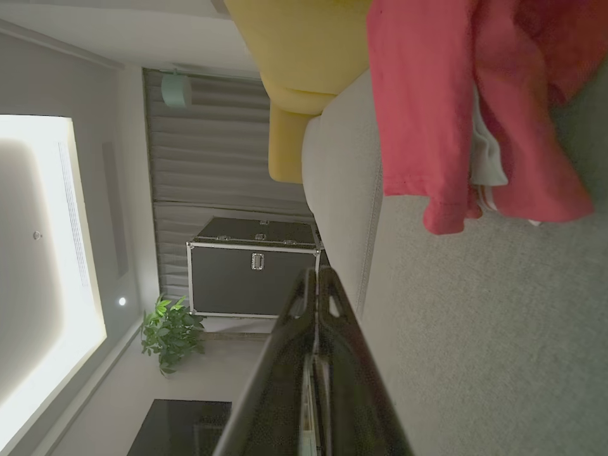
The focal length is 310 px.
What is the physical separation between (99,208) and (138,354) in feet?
5.434

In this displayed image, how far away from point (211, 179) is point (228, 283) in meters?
1.425

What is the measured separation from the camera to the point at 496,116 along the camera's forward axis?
0.129 meters

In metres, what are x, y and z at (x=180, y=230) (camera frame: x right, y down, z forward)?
(-1.512, 0.032, 3.875)

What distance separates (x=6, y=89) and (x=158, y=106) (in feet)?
4.882

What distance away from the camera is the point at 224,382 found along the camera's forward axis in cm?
312.3

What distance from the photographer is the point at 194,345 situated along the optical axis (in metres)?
3.435

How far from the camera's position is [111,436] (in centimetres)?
245.0

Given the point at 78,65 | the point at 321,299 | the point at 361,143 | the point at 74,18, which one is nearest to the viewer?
the point at 321,299

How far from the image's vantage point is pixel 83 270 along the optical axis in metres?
3.094

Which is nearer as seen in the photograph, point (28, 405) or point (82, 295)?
point (28, 405)

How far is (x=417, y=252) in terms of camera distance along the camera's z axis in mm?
262

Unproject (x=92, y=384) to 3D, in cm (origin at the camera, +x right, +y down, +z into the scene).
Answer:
(-206.6, 152.4, 293.8)

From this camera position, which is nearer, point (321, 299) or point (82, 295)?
point (321, 299)

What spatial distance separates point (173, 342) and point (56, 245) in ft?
4.636

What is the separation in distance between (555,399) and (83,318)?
4.010 m

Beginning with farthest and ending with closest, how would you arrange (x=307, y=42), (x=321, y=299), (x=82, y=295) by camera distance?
(x=82, y=295) → (x=307, y=42) → (x=321, y=299)

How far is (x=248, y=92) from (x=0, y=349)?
3122mm

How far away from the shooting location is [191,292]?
9.311 feet

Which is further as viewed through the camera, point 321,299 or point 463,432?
point 463,432

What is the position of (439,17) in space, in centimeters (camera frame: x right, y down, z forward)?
(5.7, -8.9, 13.5)

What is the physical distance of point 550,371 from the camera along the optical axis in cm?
12.8

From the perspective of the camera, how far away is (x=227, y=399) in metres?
2.906
